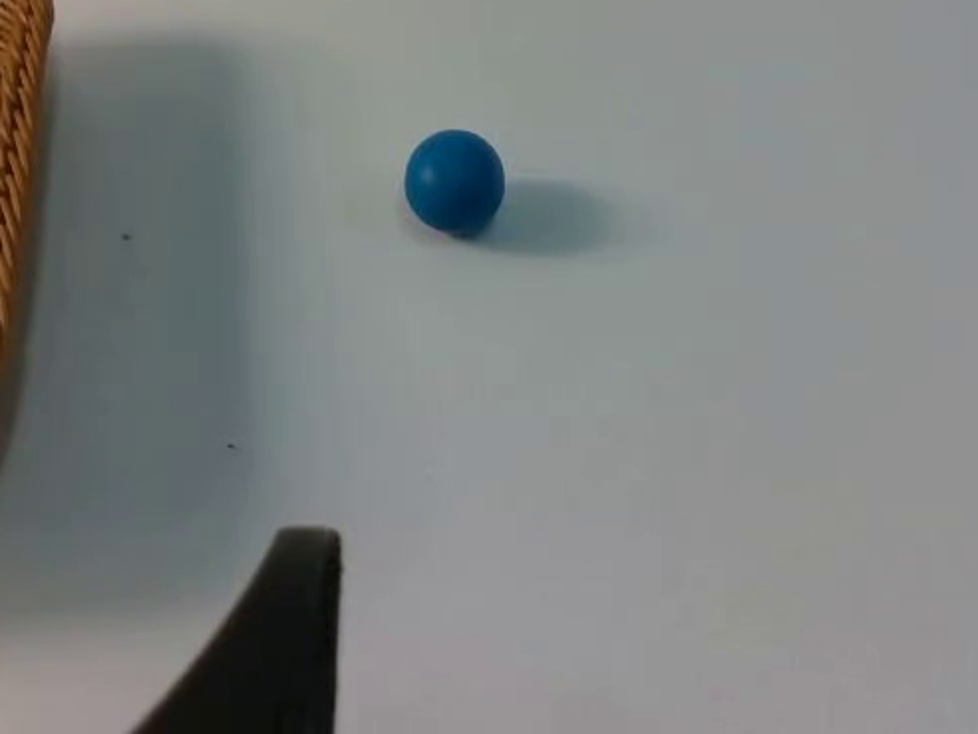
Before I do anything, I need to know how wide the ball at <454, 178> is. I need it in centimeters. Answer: Looks like 4.2 centimeters.
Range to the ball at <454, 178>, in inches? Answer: The depth is 19.2 inches.
